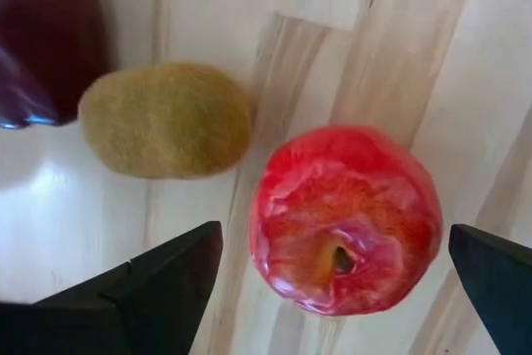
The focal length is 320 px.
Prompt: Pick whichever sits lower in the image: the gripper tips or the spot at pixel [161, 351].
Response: the spot at pixel [161, 351]

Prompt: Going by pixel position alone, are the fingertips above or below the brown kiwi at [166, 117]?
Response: below

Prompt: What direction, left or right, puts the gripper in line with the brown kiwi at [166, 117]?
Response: left

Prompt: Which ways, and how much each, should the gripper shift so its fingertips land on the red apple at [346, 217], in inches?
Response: 0.1 inches to the right, then 0.3 inches up, then 0.0 inches back

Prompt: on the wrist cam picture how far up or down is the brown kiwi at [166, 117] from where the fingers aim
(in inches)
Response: 1.4 inches up

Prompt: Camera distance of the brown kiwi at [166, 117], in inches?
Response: 5.0 inches

